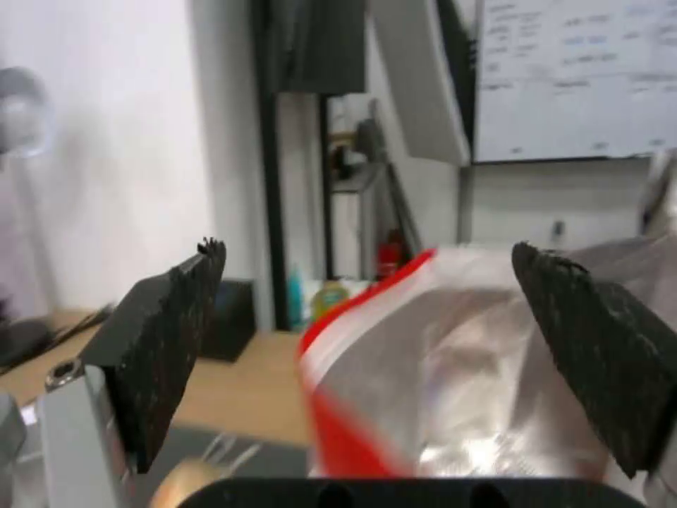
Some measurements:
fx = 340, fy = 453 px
[request] From the camera, how far is the spot at (515, 331), in centimetres?
[reply] ~28.7 cm
[request] Between the spot at (513, 319) and the spot at (242, 409), how far is it, in centimetres?
[reply] ~48.7 cm
[request] Is the spot at (382, 359) or is the spot at (123, 23) the farther one from the camera?
[reply] the spot at (123, 23)
[request] Estimate, in the real 3D scene, the distance from the spot at (123, 23) to the spot at (382, 359). (Unit: centimetres)
[reply] ~78.8 cm
[request] What's the depth to the spot at (509, 82), in centimetres?
[reply] ~236.0 cm
